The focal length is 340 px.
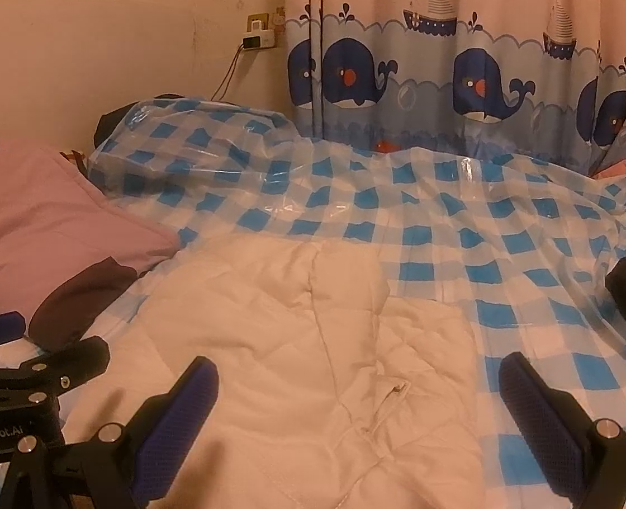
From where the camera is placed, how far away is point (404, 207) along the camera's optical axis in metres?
0.690

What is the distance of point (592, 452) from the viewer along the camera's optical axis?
0.168 feet

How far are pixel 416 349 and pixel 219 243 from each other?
206 millimetres

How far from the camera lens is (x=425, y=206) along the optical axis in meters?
0.683

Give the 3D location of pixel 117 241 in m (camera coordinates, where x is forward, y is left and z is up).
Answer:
(0.511, 0.327, 0.024)

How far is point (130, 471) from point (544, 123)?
1.167 m

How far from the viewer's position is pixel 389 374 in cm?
24.7

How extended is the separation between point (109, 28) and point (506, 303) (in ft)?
4.242

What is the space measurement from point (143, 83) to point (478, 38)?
3.641 feet

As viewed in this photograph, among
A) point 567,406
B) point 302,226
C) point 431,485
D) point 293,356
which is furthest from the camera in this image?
point 302,226

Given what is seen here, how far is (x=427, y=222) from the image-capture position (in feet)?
2.124

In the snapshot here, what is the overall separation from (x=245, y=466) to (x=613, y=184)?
114.6cm

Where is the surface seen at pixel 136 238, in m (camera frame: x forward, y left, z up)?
(0.542, 0.306, 0.029)

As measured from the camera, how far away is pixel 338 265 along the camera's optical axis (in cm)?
26.9

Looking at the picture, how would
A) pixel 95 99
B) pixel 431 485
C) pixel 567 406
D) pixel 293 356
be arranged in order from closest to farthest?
1. pixel 567 406
2. pixel 431 485
3. pixel 293 356
4. pixel 95 99

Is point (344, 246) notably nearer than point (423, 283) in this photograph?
Yes

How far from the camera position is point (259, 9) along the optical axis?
1.073m

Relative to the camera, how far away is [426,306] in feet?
1.080

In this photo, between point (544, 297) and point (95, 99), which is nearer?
point (544, 297)

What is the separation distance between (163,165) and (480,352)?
2.324ft

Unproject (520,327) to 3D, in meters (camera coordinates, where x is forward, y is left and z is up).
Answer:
(0.370, -0.257, -0.091)

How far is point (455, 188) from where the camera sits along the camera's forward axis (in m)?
0.706

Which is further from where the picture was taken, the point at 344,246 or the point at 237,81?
the point at 237,81
